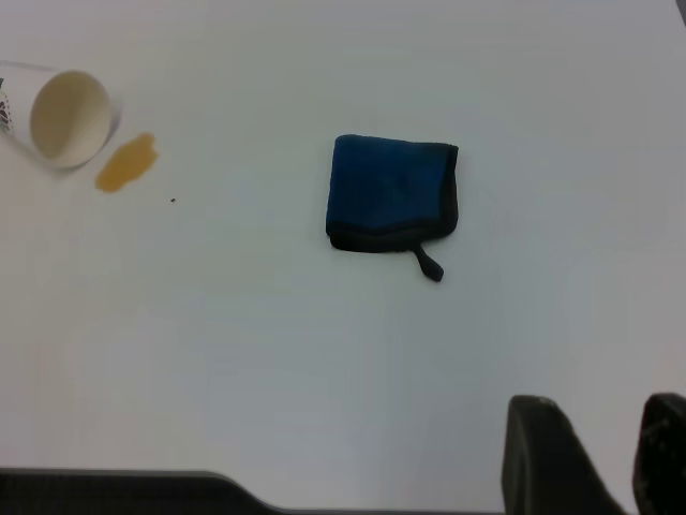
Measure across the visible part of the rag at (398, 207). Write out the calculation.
Real span ≈ 11.5 cm
Edges: (328, 200), (457, 214)
Apparent span = √((457 - 328)² + (214 - 200)²) = 130 px
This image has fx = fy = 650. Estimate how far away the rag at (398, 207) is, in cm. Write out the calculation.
Depth = focal length × real span / apparent span = 650 × 11.5 / 130 = 57.5 cm
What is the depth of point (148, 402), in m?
0.502
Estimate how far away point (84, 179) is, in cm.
62.0
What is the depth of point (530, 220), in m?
0.581
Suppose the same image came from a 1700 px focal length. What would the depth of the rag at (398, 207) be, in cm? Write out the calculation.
Depth = focal length × real span / apparent span = 1700 × 11.5 / 130 = 150.4 cm
